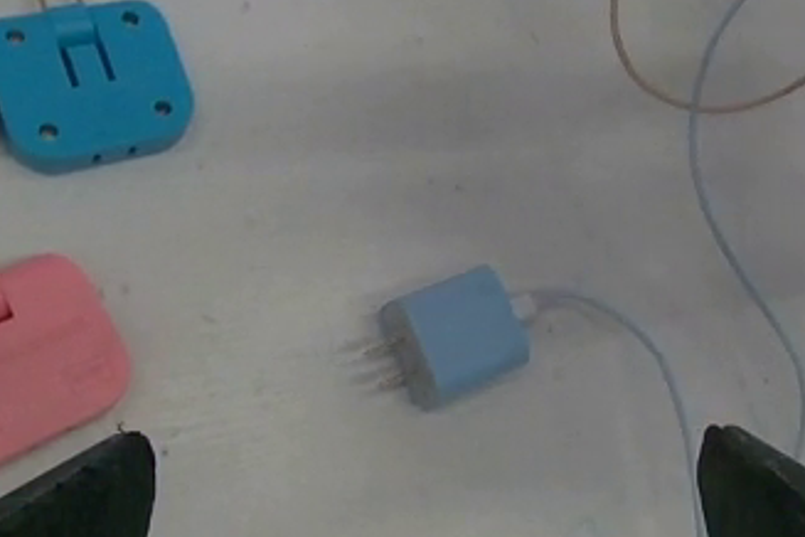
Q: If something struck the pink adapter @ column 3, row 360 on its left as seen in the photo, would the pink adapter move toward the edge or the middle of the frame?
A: the middle
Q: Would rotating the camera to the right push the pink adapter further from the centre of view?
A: yes
